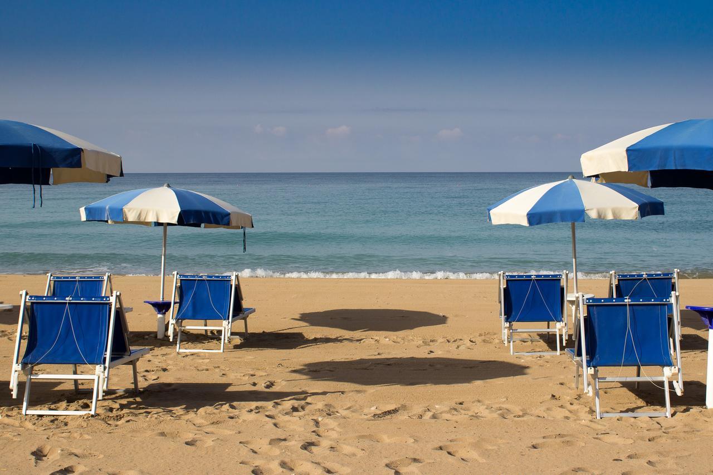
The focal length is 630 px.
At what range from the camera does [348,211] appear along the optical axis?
39906 millimetres

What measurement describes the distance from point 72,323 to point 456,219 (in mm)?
30915

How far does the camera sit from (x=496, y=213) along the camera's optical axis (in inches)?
283

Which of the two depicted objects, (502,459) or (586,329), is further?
(586,329)

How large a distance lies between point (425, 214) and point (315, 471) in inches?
1377

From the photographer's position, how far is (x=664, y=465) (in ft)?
12.0

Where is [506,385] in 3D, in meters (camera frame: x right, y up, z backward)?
(1.34, -1.33, -5.66)

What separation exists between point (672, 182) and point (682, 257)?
1600 cm

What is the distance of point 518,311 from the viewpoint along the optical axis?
23.8ft

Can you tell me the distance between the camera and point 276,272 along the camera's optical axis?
669 inches

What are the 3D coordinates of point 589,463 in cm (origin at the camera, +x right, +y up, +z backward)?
(136, -132, -371)

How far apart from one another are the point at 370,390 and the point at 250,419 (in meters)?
1.30

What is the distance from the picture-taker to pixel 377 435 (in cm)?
422

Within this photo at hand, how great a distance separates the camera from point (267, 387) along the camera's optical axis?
18.3 ft

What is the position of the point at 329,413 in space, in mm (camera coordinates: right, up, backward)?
(-205, -1333, -4789)

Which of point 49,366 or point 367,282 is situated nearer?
point 49,366

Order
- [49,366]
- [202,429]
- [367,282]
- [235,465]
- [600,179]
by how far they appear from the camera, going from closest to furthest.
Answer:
[235,465] → [202,429] → [49,366] → [600,179] → [367,282]

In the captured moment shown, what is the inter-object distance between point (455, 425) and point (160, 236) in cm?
2367

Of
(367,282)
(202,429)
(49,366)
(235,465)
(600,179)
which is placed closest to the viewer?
(235,465)

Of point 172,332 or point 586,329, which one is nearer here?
point 586,329

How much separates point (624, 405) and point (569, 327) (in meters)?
3.72

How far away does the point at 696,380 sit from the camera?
579cm

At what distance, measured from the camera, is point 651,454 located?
12.6 ft
